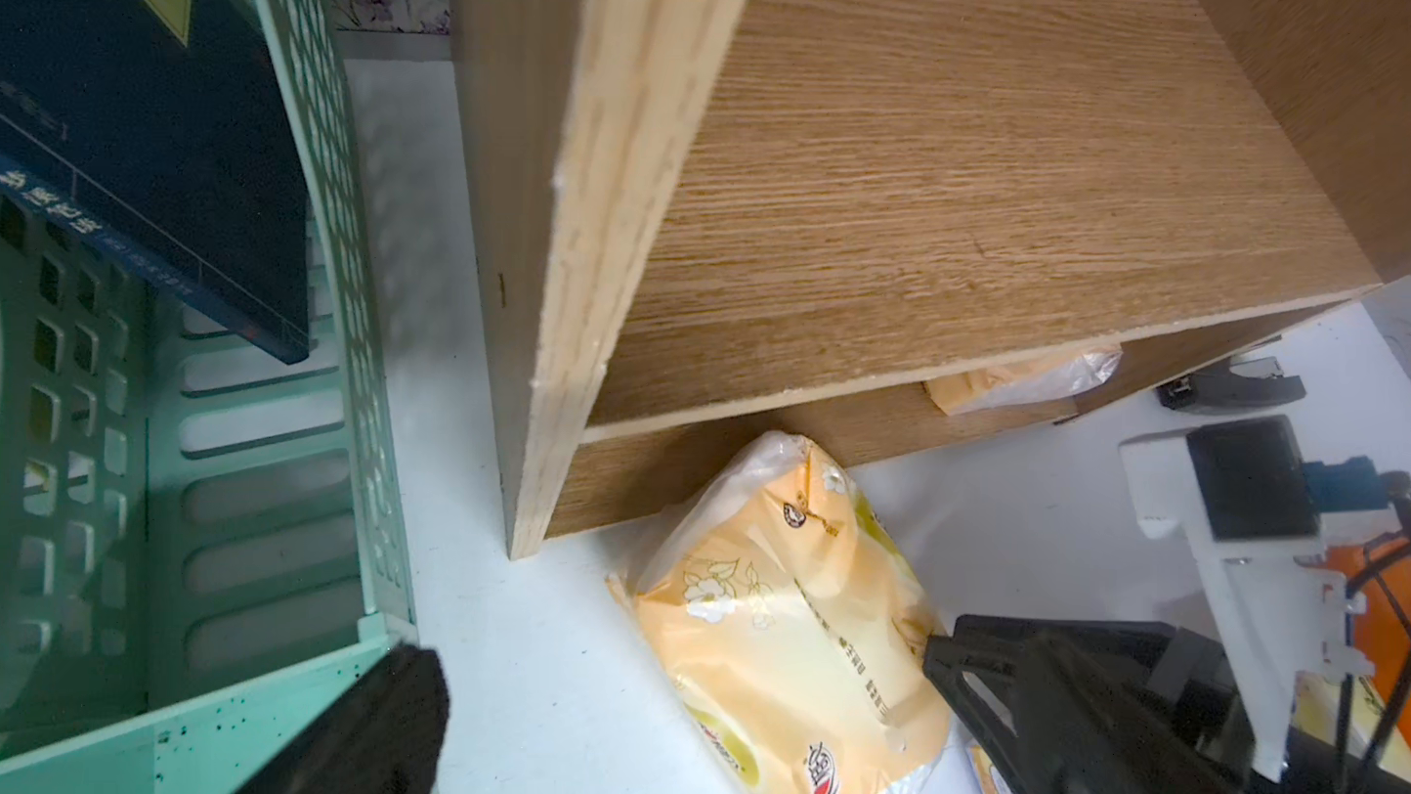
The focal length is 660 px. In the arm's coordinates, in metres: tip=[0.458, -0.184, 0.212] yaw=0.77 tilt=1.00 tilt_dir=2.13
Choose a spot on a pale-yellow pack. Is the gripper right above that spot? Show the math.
Pale-yellow pack: at (781, 610)
Spot straight below the gripper: (579, 680)
Gap right in the image ≈ 0.063 m
Gap up in the image ≈ 0.021 m
Image right, in the arm's axes = (cos(yaw), sin(yaw)) = (cos(0.77), sin(0.77)) = (0.718, 0.696)
Image up, in the arm's axes = (-sin(yaw), cos(yaw)) = (-0.696, 0.718)
Move = gap right × image right + gap up × image up = 0.063 × (0.718, 0.696) + 0.021 × (-0.696, 0.718) = (0.031, 0.059) m
Goal = tip + move = (0.458, -0.184) + (0.031, 0.059) = (0.489, -0.125) m
Length of the move = √(0.031² + 0.059²) = 0.067 m
Lined up (within 0.02 m)? 0.067 ≥ 0.02, so no
